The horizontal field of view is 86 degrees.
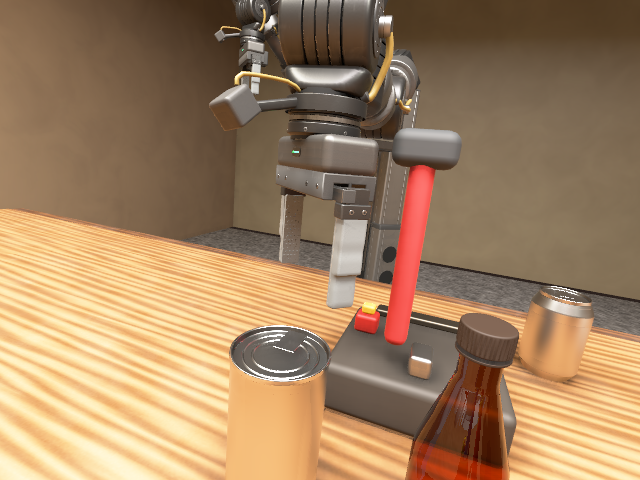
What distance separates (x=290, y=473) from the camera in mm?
196

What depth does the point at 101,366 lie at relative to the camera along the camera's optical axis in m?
0.344

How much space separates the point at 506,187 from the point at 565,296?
3.899 m

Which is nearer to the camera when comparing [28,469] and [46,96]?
[28,469]

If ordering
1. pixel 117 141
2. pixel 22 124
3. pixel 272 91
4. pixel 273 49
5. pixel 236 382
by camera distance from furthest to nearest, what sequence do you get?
pixel 272 91 > pixel 117 141 > pixel 22 124 > pixel 273 49 > pixel 236 382

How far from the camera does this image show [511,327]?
0.175m

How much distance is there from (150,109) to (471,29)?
135.49 inches

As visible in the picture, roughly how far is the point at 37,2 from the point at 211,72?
1907 millimetres

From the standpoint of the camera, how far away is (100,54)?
9.293 feet

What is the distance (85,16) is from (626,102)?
16.007 feet

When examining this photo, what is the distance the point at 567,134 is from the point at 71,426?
4.432 metres

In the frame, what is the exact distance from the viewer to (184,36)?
3.636 m

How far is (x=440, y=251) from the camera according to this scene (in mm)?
4161

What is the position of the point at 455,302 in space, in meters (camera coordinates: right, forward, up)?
(0.242, 0.608, -0.112)

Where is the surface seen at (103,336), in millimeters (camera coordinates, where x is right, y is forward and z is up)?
(-252, 397, -112)

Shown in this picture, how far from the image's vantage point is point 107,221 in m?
3.149

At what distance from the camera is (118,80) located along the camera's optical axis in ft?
9.906

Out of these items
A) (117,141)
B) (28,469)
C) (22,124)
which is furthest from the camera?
(117,141)

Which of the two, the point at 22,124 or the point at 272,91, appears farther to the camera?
the point at 272,91

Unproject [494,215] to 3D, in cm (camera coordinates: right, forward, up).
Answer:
(199.1, 388.6, 27.9)

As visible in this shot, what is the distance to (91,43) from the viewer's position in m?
2.750

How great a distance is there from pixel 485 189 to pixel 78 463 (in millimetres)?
4230

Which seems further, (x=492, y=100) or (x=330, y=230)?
(x=330, y=230)
